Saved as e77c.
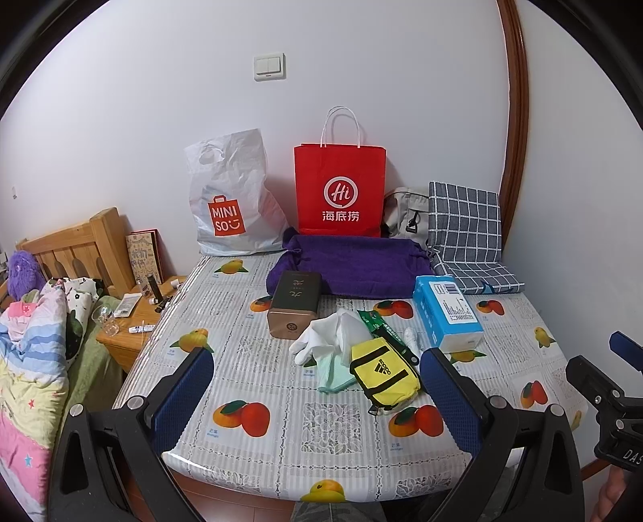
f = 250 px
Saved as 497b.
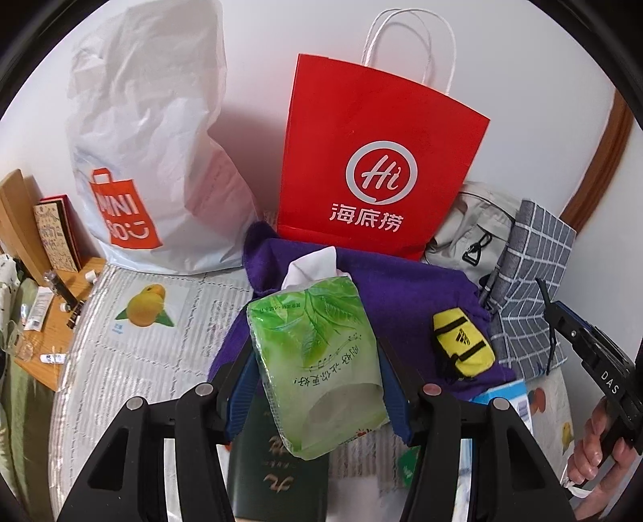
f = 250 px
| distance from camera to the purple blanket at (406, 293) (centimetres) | 35.3 |
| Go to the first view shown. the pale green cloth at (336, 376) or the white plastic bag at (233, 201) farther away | white plastic bag |
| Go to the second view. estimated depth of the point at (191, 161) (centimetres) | 17.0 |
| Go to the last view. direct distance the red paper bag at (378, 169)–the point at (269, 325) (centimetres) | 22.7 |
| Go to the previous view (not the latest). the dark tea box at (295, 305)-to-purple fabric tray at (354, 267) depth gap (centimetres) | 19.2 |
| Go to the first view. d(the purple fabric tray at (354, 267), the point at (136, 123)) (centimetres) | 87.5 |
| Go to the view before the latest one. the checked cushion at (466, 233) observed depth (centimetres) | 58.0 |
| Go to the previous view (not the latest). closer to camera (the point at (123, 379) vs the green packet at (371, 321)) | green packet at (371, 321) |
